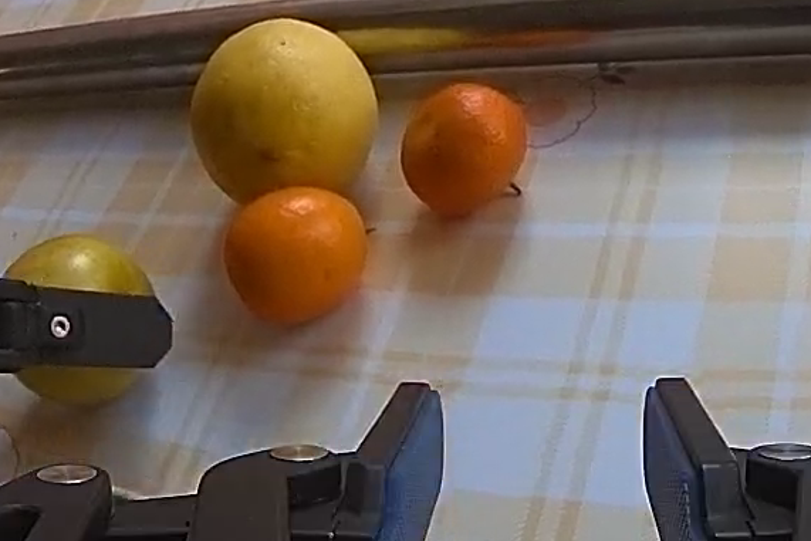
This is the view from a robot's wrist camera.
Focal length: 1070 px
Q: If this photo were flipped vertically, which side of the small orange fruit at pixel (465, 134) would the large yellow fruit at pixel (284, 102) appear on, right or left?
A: Left
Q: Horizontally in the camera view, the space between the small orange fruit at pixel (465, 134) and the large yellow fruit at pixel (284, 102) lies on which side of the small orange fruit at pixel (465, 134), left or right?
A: Left
